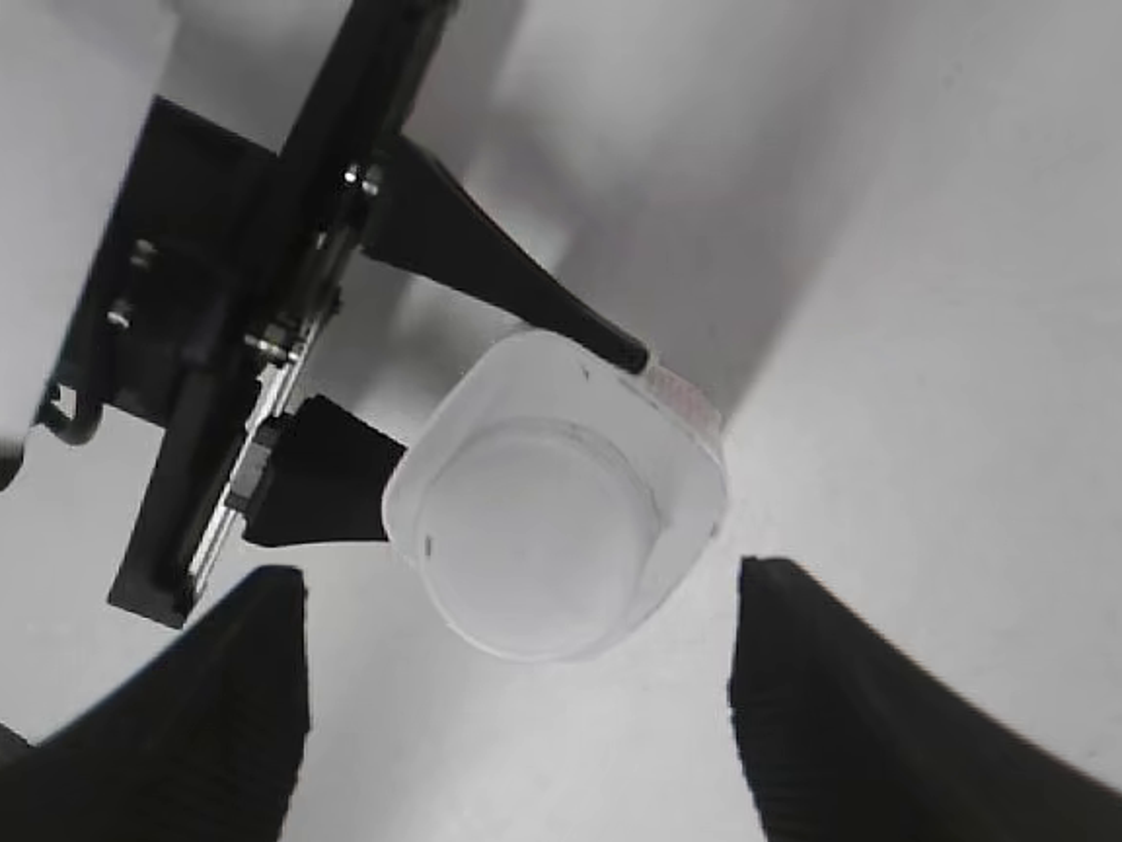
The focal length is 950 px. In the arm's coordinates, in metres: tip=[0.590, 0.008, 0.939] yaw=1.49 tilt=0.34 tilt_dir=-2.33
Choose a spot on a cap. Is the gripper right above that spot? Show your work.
Cap: pixel (530, 544)
Where the gripper would land: (572, 550)
Gap right in the picture: about -0.007 m
Gap up in the picture: about 0.000 m
Picture right, in the arm's axes = (cos(yaw), sin(yaw)) = (cos(1.49), sin(1.49)) = (0.081, 0.997)
Picture up, in the arm's axes = (-sin(yaw), cos(yaw)) = (-0.997, 0.081)
Move = gap right * picture right + gap up * picture up = -0.007 * (0.081, 0.997) + 0.000 * (-0.997, 0.081) = (-0.001, -0.007) m
New position = tip + move = (0.590, 0.008) + (-0.001, -0.007) = (0.589, 0.001) m
Length of the move = sqrt((-0.001)^2 + (-0.007)^2) = 0.007 m
Lined up (within 0.02 m)? 0.007 < 0.02, so yes
